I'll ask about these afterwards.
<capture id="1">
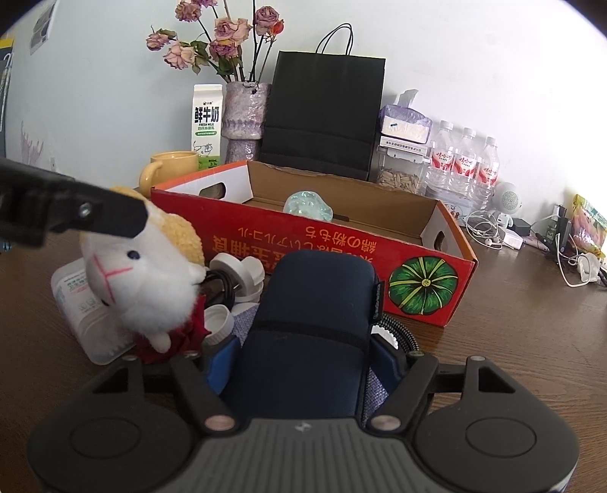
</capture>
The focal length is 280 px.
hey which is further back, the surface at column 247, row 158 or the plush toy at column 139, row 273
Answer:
surface at column 247, row 158
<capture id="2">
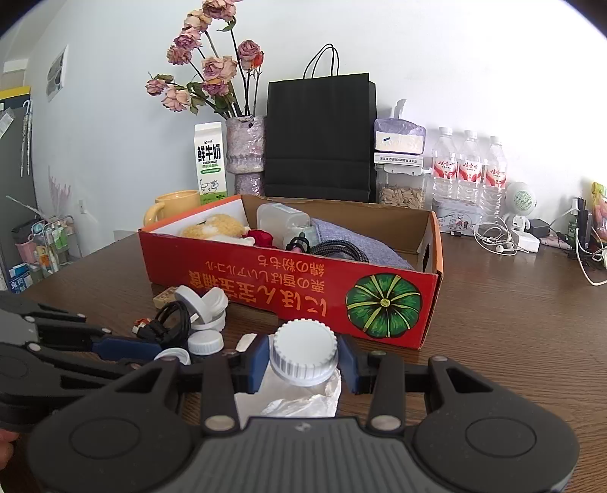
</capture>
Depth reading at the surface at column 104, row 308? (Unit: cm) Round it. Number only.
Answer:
27
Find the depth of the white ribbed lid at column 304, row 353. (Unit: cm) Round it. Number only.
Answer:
13
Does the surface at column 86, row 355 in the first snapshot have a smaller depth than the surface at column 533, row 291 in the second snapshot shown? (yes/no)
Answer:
yes
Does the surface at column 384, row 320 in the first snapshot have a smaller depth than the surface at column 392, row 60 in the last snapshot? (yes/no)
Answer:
yes
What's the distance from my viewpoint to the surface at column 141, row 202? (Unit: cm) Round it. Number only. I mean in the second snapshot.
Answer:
103
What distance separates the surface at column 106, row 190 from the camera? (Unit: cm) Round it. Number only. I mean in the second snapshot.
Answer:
111
